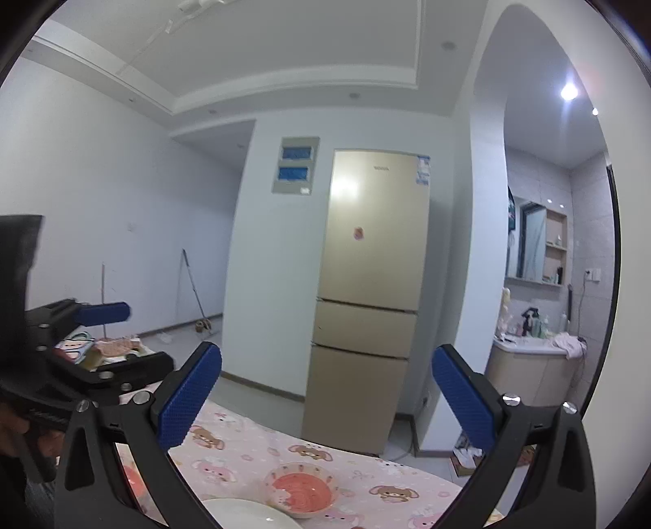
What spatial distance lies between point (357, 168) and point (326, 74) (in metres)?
1.02

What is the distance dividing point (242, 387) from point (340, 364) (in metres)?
1.13

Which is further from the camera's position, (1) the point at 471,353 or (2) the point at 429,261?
(2) the point at 429,261

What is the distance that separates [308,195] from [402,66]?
1301 millimetres

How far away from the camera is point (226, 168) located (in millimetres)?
3414

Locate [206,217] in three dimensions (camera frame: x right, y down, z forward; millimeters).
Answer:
(-1682, -773, 3223)

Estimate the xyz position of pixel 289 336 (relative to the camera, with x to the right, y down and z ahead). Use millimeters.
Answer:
(-275, 509, 1903)

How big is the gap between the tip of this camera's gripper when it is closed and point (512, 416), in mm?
97

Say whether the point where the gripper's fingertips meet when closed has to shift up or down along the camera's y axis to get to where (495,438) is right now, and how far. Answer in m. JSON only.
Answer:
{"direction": "down", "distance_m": 0.017}

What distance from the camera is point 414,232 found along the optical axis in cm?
118.7

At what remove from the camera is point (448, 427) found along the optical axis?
3.915 ft

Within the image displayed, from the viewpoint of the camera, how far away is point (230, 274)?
6.628ft

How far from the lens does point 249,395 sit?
1797 mm

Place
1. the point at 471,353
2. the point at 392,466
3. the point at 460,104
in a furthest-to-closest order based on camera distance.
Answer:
the point at 460,104
the point at 471,353
the point at 392,466

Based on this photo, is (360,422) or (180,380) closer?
(180,380)

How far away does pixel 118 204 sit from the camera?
1.82 m

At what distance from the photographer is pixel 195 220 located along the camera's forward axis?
119.37 inches

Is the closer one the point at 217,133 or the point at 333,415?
the point at 333,415

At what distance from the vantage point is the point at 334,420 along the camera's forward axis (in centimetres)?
127.7

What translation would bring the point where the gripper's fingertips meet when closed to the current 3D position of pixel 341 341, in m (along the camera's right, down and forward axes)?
(0.090, 0.329, 1.144)

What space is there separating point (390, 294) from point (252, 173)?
5.075 ft

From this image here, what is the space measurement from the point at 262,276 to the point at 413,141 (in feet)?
5.28

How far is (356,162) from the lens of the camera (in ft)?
4.09

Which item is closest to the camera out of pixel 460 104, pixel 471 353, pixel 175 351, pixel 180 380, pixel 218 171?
pixel 180 380

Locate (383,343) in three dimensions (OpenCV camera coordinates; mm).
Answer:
(302, 368, 1222)

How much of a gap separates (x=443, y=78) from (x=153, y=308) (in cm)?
361.8

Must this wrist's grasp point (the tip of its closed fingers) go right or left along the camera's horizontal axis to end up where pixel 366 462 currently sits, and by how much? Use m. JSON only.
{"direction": "right", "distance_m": 0.093}
